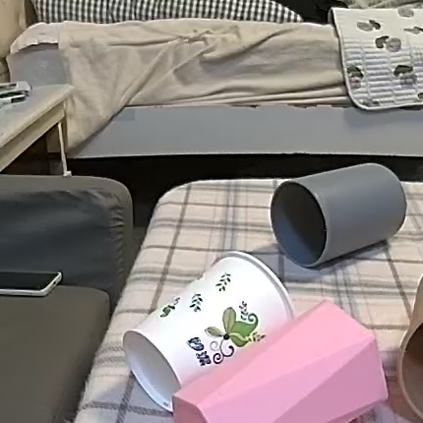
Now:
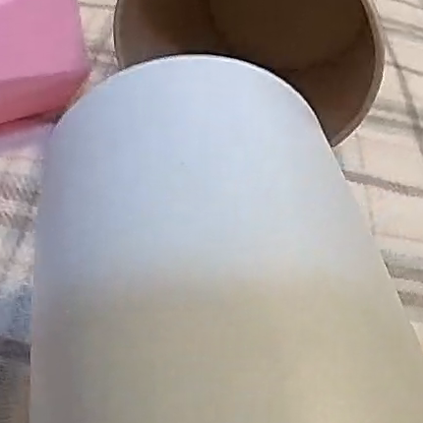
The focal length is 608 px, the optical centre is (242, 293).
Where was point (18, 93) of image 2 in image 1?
[349, 419]
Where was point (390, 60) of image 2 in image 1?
out of view
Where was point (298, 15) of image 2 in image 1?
out of view
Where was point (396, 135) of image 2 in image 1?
out of view
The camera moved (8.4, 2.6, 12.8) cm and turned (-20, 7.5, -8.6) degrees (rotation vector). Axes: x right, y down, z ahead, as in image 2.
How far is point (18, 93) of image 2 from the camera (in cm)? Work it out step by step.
In image 1: (349, 419)
Lens distortion: too large to triangulate
Depth by eye ~ 17.9 cm
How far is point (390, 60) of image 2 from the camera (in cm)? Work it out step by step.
In image 1: out of view, so can't triangulate
Depth by eye ~ 29.0 cm
